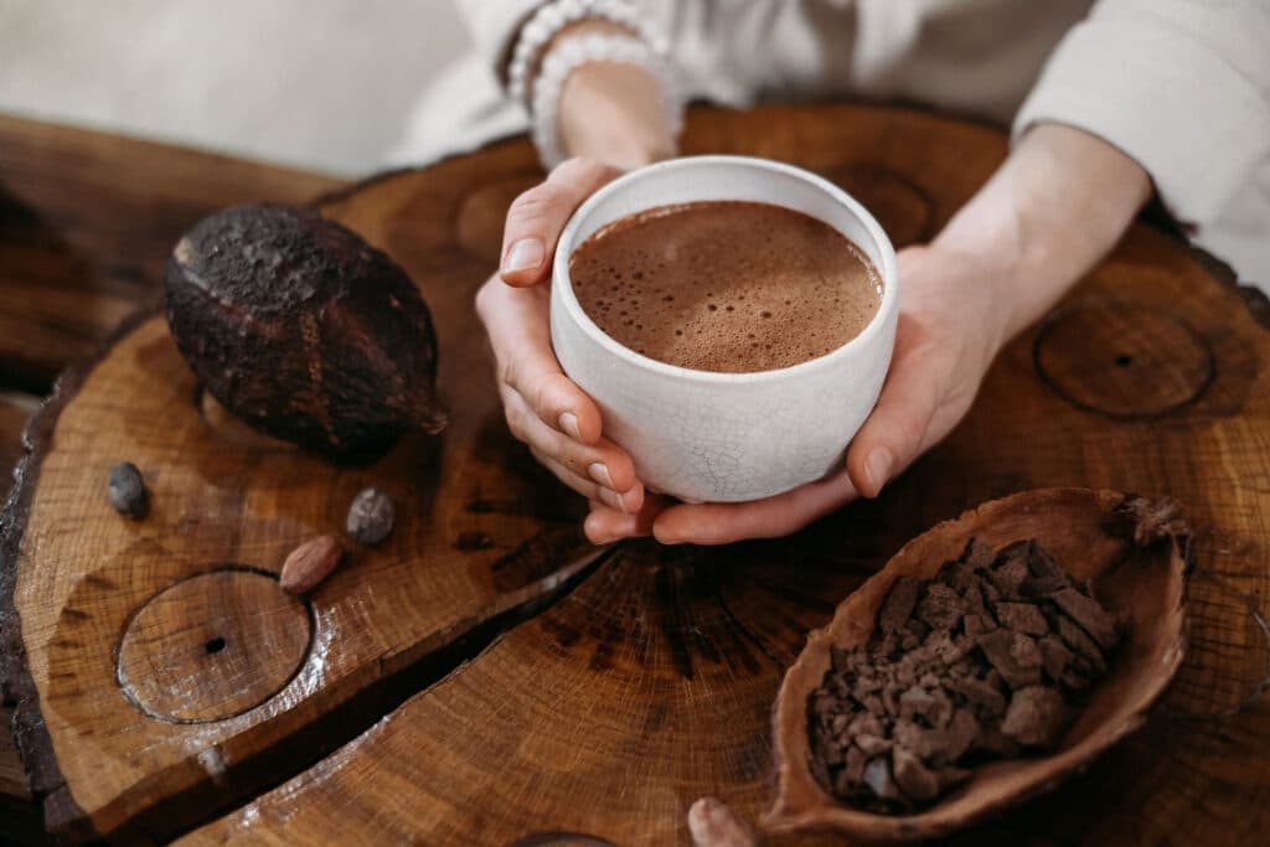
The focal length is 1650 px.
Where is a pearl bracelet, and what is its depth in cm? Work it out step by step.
Pixel: (576, 60)
Edge pixels: (530, 108), (664, 60)
Apparent size = sqrt((664 - 530)^2 + (108 - 60)^2) = 142 px
Actual size ≈ 5.8 cm
Distance from the camera = focal length * actual size / apparent size = 1650 * 5.8 / 142 = 67.4 cm
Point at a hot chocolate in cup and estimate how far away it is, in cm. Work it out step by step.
Pixel: (727, 406)
Edge pixels: (688, 159), (757, 496)
Apparent size = sqrt((757 - 688)^2 + (496 - 159)^2) = 344 px
Actual size ≈ 10.0 cm
Distance from the camera = focal length * actual size / apparent size = 1650 * 10.0 / 344 = 48.0 cm
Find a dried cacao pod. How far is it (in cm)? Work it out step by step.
Pixel: (304, 330)
Edge pixels: (179, 242), (440, 427)
Apparent size = sqrt((440 - 179)^2 + (427 - 242)^2) = 320 px
Actual size ≈ 10.5 cm
Distance from the camera = focal length * actual size / apparent size = 1650 * 10.5 / 320 = 54.1 cm
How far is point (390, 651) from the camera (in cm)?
50.7
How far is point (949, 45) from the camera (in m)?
0.70
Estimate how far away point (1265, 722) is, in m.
0.47
